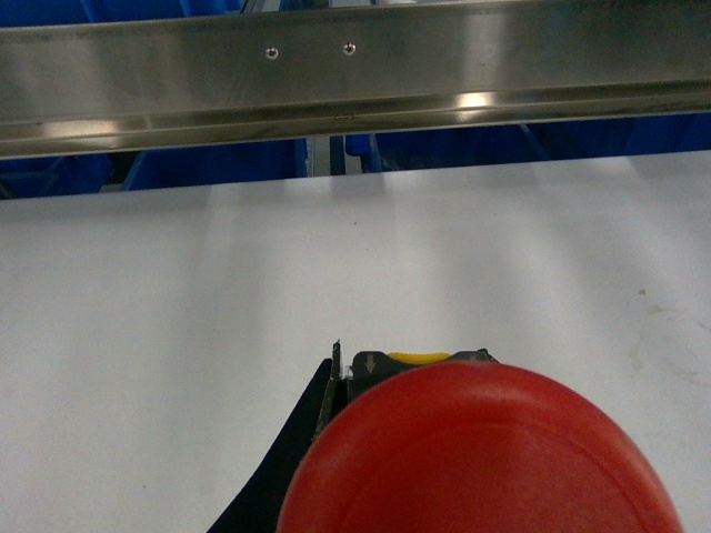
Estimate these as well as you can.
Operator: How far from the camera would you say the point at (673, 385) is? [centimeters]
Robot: 33
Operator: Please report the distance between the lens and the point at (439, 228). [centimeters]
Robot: 43
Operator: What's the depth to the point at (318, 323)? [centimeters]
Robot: 37
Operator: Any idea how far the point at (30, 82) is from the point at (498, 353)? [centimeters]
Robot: 41
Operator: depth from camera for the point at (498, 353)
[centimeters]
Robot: 35
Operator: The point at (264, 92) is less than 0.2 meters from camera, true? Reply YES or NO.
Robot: NO
